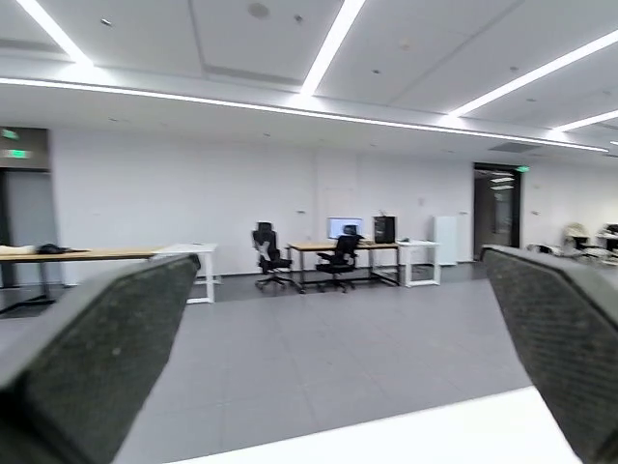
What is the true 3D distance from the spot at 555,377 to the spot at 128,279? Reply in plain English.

Approximately 4in.

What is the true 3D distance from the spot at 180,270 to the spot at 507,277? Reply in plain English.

Approximately 3in.

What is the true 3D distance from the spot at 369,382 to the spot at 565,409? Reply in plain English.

Approximately 72in.

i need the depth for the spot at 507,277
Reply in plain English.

3in or so.

